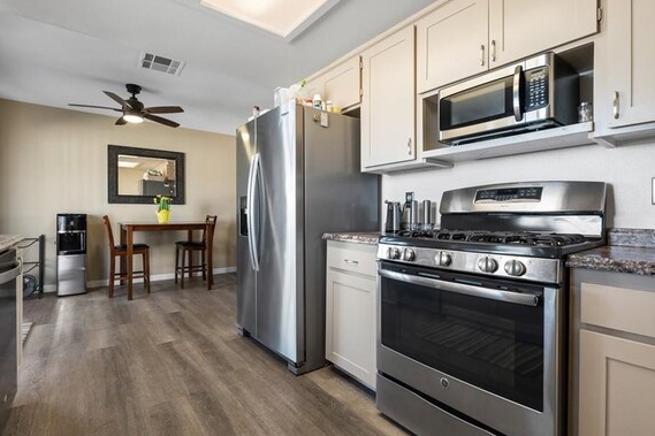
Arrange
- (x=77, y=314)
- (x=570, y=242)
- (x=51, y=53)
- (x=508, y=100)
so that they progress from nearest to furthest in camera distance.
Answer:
(x=570, y=242) → (x=508, y=100) → (x=51, y=53) → (x=77, y=314)

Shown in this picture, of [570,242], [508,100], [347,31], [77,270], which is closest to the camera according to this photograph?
[570,242]

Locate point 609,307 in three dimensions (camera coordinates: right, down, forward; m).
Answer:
(0.88, 0.28, 1.09)

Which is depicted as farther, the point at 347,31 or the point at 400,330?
the point at 347,31

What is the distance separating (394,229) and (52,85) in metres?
3.90

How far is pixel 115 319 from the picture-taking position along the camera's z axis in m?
3.15

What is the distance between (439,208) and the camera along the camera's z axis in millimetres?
2201

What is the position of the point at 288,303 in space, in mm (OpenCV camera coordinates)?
(-271, 575, 2229)

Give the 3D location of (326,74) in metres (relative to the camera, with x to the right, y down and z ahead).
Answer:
(-0.02, -1.24, 2.80)

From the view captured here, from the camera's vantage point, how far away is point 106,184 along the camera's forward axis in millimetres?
4528

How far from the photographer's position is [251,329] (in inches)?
103

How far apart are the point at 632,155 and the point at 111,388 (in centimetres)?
297

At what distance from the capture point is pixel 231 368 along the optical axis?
2222 mm

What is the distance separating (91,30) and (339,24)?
1.65 metres

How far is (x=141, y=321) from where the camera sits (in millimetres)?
3104

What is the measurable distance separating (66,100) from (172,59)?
226 centimetres

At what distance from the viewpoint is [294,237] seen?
216cm

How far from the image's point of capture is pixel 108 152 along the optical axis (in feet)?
14.9

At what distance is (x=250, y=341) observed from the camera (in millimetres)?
2699

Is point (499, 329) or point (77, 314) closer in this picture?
point (499, 329)

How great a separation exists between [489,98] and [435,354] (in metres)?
1.28

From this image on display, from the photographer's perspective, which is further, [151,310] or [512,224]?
[151,310]

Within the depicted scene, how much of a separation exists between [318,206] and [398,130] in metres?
0.72
